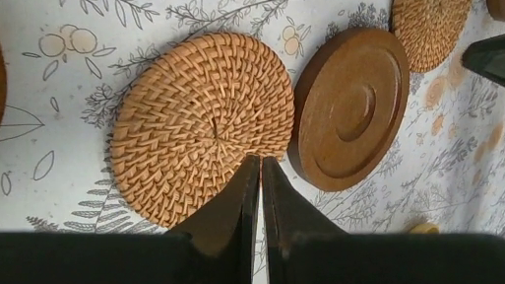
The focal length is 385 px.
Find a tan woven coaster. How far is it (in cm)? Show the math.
Pixel: (202, 127)
Endpoints: (113, 175), (284, 66)
Span in the image = sqrt((284 - 113)^2 + (175 - 66)^2) = 203 px
Actual span: about 9.4 cm
Depth = focal length * actual span / span in the image = 385 * 9.4 / 203 = 17.8 cm
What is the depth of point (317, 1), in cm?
20.7
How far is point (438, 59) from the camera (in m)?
0.302
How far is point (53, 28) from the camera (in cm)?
13.1
